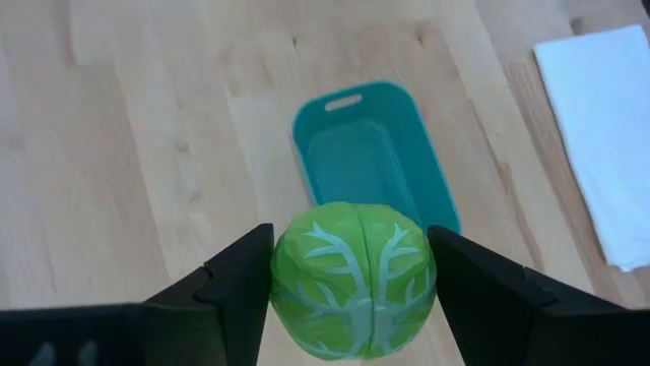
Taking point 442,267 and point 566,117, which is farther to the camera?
point 566,117

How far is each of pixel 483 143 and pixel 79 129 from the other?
1.267ft

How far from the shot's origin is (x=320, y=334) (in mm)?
87

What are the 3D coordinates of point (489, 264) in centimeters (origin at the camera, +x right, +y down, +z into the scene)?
(3.8, 1.8, 7.6)

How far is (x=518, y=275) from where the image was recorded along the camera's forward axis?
0.071 meters

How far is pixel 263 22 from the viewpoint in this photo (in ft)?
1.081

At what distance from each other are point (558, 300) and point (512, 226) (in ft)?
0.946

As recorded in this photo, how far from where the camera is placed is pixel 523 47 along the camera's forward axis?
1.125 feet

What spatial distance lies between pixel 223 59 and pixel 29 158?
0.647 ft

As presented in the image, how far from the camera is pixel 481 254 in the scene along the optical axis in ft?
0.270

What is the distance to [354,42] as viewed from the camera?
332 millimetres

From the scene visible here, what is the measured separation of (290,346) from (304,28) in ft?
0.992

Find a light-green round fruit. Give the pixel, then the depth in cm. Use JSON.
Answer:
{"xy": [352, 277], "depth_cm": 8.4}

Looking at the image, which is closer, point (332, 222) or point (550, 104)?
point (332, 222)

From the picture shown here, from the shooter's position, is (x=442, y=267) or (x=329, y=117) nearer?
(x=442, y=267)

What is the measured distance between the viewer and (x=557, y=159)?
1.073 feet

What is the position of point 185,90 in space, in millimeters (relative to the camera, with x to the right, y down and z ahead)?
(-137, -92, 314)

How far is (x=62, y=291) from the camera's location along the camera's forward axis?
281 millimetres
